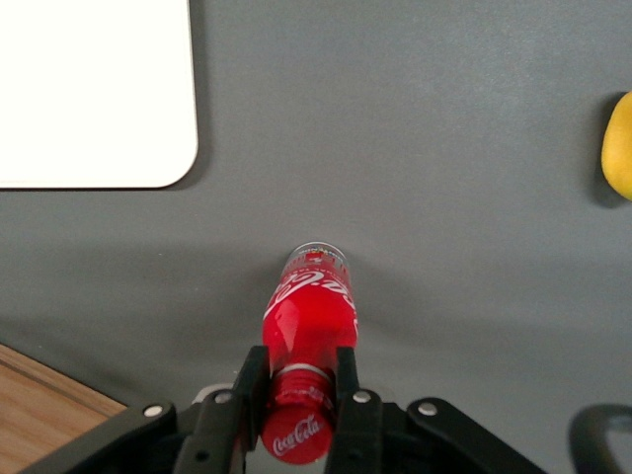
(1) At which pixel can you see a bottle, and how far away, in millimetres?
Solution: (308, 320), 183 mm
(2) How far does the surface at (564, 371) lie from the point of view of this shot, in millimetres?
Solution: 321
